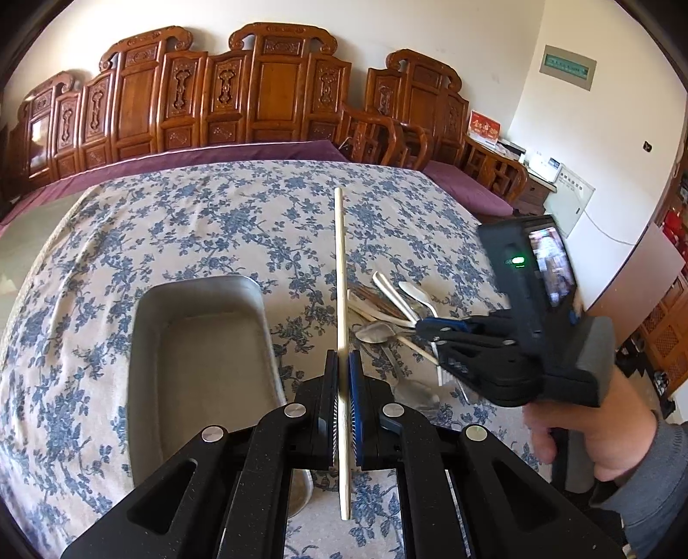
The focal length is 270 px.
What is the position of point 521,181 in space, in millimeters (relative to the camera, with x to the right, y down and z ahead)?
(913, -516, 1083)

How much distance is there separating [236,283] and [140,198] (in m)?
0.394

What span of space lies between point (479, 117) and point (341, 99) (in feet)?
3.158

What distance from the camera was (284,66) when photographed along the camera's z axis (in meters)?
0.943

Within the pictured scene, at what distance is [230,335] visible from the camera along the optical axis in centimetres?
24.8

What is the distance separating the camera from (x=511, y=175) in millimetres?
1160

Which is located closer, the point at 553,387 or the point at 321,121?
the point at 553,387

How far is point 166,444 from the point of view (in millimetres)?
154

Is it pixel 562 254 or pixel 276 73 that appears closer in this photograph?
pixel 562 254

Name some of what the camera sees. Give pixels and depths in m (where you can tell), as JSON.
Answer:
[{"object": "metal tray", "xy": [193, 309], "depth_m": 0.245}, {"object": "purple cushion", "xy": [470, 192], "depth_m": 1.050}, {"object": "pale wooden chopstick", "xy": [341, 266]}]

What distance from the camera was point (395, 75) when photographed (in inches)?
44.11

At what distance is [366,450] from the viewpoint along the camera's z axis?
62 millimetres

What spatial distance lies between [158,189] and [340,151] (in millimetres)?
871

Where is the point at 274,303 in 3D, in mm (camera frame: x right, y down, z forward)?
(-79, 27, 295)

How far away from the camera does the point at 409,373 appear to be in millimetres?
260

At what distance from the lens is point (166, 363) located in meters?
0.208

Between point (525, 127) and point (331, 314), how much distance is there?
2144 millimetres

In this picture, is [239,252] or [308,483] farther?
[239,252]
